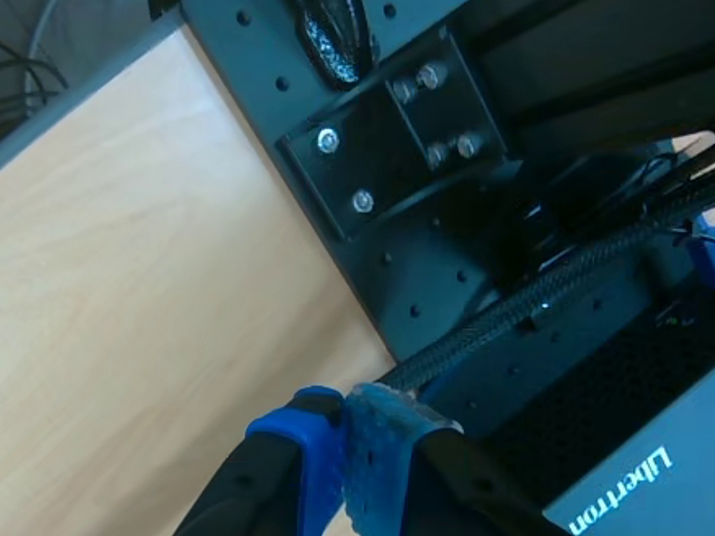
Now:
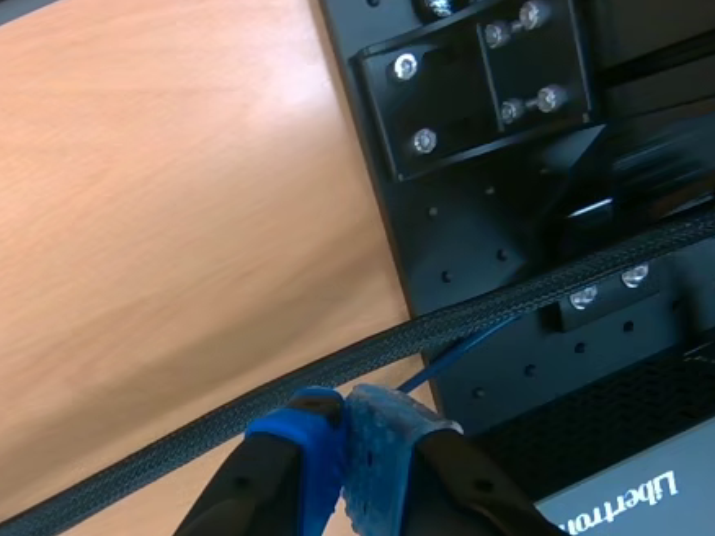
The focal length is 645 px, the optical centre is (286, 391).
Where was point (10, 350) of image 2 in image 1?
[39, 488]
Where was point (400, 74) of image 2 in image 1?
[325, 148]
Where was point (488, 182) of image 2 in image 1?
[433, 214]
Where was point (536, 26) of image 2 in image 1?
[438, 86]
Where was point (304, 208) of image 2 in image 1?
[268, 287]
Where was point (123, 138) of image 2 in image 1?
[88, 274]
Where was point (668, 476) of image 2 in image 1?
[660, 452]
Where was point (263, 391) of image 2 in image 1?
hidden
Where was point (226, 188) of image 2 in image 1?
[192, 291]
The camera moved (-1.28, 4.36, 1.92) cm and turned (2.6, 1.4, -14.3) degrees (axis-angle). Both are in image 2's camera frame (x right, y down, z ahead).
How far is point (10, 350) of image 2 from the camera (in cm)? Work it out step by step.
Match in image 1: (39, 488)
Lens distortion: small
Corrected for the turn = (39, 488) rotated by (-2.6, -1.4, 14.3) degrees = (-1, 452)
Parallax in y = 452 - 350 = 102 px
Pixels from centre = 452 - 391 = 61 px
Depth = (focal length * move down - pixels from centre * move ahead) / parallax = (645 * 4.36 - 61 * 1.92) / 102 = (2812.2 - 117.12) / 102 = 2695.08 / 102 = 26.4 cm
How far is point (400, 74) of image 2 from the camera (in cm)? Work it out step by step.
Match in image 1: (325, 148)
Lens distortion: small
Corrected for the turn = (325, 148) rotated by (-2.6, -1.4, 14.3) degrees = (363, 196)
Parallax in y = 196 - 74 = 122 px
Pixels from centre = 196 - 391 = -195 px
Depth = (focal length * move down - pixels from centre * move ahead) / parallax = (645 * 4.36 - (-195) * 1.92) / 122 = (2812.2 - (-374.4)) / 122 = 3186.6 / 122 = 26.1 cm
